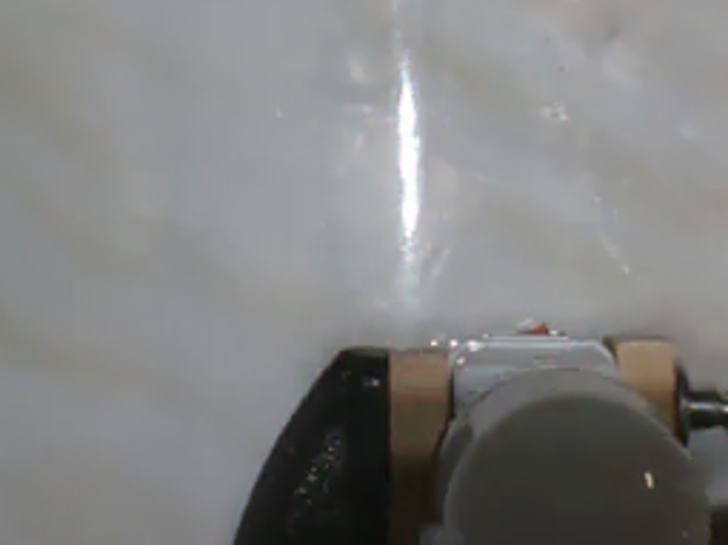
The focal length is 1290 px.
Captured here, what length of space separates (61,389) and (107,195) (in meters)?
0.053

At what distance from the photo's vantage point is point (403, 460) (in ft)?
1.035

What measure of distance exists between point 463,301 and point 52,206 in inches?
4.41

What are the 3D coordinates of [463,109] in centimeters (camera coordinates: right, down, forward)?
(2.7, -4.4, 34.4)

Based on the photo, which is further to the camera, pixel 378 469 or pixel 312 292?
pixel 312 292

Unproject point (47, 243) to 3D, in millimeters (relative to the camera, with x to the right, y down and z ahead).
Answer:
(-84, -8, 344)

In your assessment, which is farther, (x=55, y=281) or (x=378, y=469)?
(x=55, y=281)

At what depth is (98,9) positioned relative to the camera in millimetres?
345

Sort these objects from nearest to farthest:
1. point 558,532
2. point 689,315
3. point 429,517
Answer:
1. point 558,532
2. point 429,517
3. point 689,315

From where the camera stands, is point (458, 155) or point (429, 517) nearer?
point (429, 517)

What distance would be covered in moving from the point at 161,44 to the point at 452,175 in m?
0.085

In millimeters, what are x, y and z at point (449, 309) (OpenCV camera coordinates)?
(23, 10, 343)

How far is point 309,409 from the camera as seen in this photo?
0.323m

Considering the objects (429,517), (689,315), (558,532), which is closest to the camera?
(558,532)

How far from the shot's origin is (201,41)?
0.345 m

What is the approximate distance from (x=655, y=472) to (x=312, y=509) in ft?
0.363

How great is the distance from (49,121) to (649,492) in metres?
0.191

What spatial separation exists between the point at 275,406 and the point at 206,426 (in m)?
0.019

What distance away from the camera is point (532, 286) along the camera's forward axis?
343mm

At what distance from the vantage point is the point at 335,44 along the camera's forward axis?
0.344m

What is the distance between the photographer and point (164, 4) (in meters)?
0.345

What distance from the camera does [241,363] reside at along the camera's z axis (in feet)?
1.126

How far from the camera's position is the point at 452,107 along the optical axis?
344 millimetres
